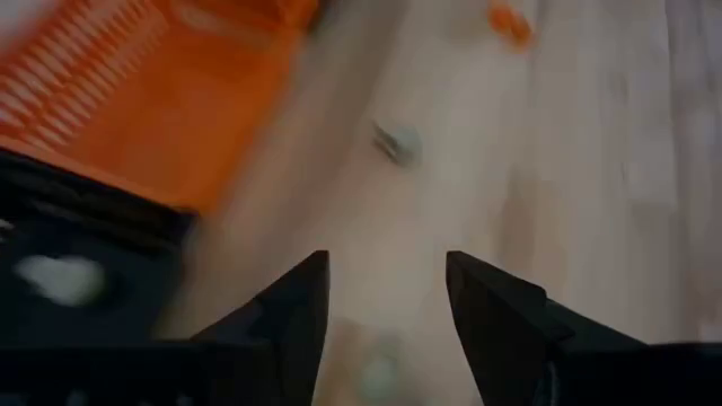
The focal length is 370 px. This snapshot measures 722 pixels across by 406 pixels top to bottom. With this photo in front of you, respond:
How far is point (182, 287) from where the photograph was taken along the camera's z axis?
7.46 inches

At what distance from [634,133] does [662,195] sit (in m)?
0.057

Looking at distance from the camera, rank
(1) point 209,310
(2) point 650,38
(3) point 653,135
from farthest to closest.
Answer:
(2) point 650,38
(3) point 653,135
(1) point 209,310

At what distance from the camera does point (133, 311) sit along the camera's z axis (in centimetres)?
18.0

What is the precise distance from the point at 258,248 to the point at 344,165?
3.00 inches

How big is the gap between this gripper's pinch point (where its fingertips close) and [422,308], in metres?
0.108

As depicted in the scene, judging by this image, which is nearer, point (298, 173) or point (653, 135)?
point (298, 173)

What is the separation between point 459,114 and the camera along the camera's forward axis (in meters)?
0.274

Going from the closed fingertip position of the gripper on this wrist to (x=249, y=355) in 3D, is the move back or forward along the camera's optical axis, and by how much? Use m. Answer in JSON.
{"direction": "back", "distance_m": 0.063}

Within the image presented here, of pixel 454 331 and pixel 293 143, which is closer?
pixel 454 331

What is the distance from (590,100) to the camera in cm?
30.6

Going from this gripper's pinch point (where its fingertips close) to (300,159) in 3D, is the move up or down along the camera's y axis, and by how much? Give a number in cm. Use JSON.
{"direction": "up", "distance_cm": 4.9}

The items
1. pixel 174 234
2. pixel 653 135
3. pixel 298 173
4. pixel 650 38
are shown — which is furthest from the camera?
pixel 650 38

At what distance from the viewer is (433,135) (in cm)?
26.1

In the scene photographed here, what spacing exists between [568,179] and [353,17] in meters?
0.211

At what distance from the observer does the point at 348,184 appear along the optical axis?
0.233 m

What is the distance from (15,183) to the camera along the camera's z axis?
162mm

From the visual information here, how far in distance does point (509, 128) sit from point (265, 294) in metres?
0.253

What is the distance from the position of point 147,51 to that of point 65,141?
0.080 meters

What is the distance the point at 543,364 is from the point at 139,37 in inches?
10.92

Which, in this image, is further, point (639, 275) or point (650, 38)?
point (650, 38)

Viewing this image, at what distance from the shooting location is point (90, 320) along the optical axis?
0.175 m

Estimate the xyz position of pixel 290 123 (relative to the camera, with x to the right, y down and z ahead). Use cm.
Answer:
(-4.9, -5.5, 24.5)

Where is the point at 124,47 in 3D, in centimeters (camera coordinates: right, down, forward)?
(-14.8, -9.8, 22.3)

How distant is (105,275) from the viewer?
0.178 metres

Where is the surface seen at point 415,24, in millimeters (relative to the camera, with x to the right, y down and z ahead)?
(44, -155, 309)

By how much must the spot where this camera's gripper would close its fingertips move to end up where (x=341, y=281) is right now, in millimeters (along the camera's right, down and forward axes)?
(-23, 23, 97)
